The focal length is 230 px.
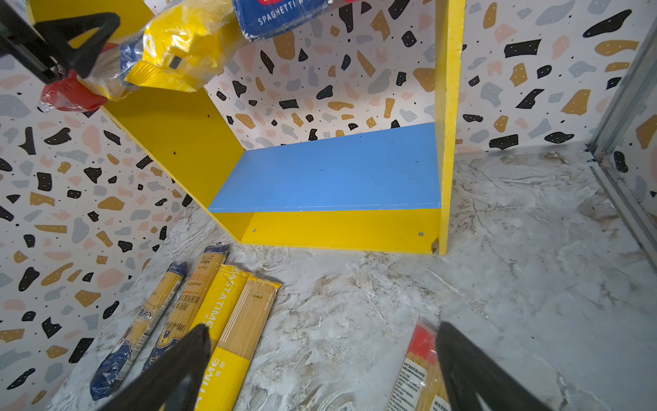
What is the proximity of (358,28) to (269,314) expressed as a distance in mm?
577

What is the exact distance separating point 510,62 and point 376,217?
37.9 cm

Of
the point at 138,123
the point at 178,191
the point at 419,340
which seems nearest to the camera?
the point at 419,340

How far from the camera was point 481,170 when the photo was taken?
0.525m

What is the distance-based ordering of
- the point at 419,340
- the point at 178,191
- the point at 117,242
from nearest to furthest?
the point at 419,340 → the point at 117,242 → the point at 178,191

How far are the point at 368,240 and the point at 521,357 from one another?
0.929 feet

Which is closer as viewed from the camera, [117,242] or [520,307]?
[520,307]

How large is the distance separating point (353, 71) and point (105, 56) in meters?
0.429

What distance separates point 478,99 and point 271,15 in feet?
1.680

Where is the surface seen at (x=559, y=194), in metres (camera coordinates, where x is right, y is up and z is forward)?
(0.446, 0.017, 0.434)

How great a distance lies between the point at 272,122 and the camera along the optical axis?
67.9cm

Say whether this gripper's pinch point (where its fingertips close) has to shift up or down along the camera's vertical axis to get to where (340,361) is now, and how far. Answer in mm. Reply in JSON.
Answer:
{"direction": "down", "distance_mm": 196}

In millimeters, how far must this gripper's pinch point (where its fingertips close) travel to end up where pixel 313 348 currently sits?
371

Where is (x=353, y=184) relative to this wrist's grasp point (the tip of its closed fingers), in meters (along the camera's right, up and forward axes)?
(0.056, 0.084, 0.332)

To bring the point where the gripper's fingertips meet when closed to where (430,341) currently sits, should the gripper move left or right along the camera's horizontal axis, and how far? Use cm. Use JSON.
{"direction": "right", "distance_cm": 15.9}

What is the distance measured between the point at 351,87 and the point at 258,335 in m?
0.545

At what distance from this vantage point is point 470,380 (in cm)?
7.3

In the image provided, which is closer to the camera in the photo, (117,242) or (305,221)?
(305,221)

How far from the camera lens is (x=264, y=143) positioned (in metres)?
0.747

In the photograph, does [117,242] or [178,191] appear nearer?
[117,242]

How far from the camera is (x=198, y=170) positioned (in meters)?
0.518

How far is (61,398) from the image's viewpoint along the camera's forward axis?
20.67 inches

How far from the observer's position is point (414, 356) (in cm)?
33.5

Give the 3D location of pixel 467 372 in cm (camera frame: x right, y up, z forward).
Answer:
(4.7, -5.1, 7.4)

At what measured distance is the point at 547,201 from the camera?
1.420 feet

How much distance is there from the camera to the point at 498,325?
345 millimetres

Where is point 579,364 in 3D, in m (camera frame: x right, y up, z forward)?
(0.327, -0.192, 0.294)
